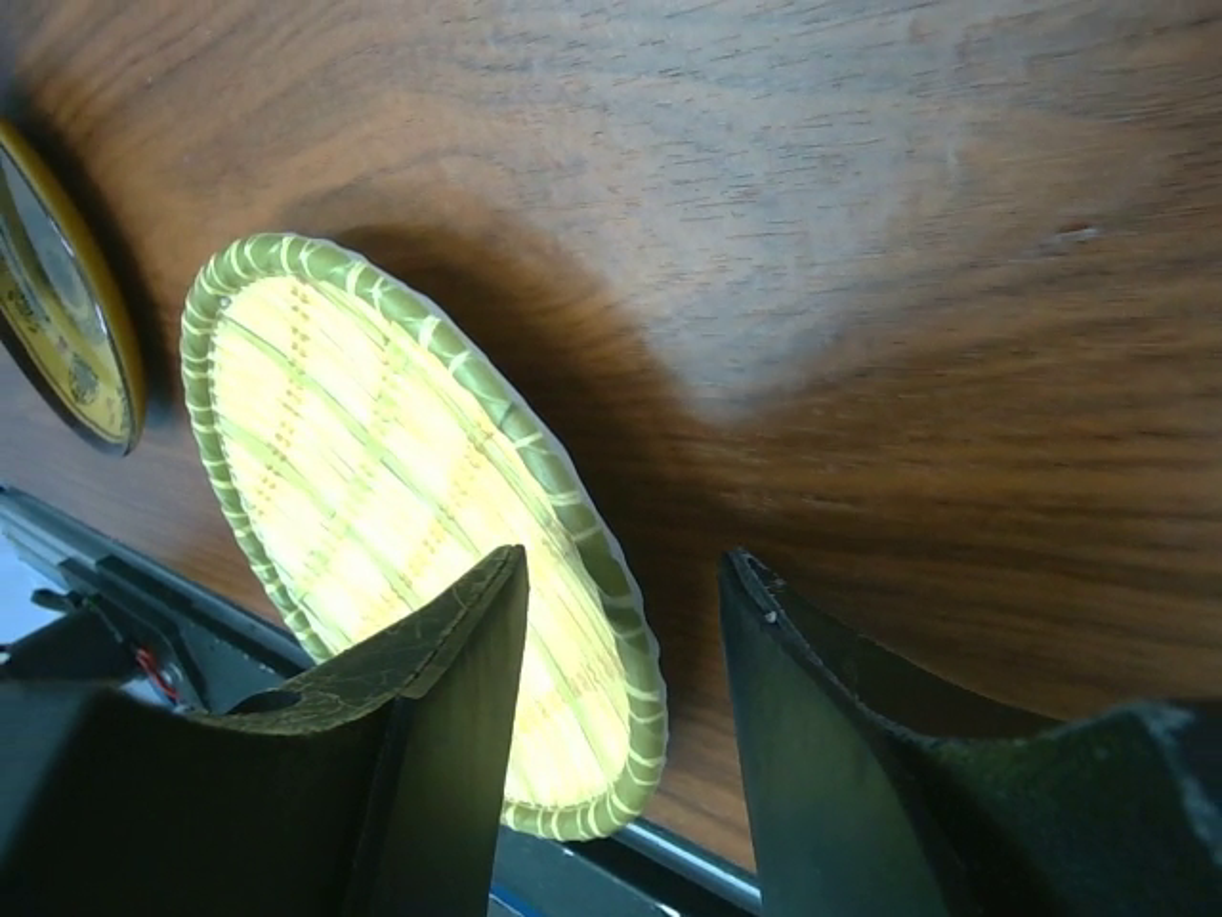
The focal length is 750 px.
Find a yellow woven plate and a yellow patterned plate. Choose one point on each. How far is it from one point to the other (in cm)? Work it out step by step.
Yellow woven plate: pixel (371, 453), depth ≈ 19.5 cm
Yellow patterned plate: pixel (65, 329), depth ≈ 32.5 cm
Offset across the image ≈ 18.8 cm
Depth offset = 32.5 − 19.5 = 13.0 cm
Distance = √(offset across the image² + depth offset²) = √(18.8² + 13.0²) = 22.9 cm
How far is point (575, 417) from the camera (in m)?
0.16
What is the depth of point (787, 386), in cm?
12.6
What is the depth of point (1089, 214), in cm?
9.0
